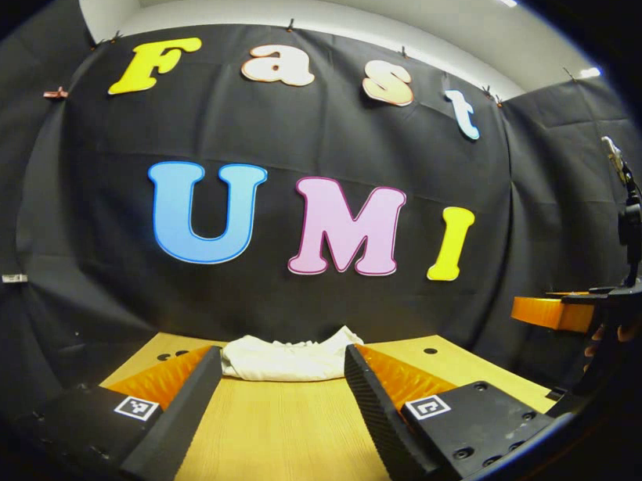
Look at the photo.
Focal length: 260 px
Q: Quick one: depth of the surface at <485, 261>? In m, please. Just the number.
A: 0.905
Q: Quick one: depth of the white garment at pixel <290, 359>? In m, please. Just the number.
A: 0.686
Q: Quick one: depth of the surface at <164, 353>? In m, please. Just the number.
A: 0.580
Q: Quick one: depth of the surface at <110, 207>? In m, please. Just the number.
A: 0.565
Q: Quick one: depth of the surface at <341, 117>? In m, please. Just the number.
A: 0.720
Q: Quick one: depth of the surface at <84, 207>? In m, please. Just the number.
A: 0.535
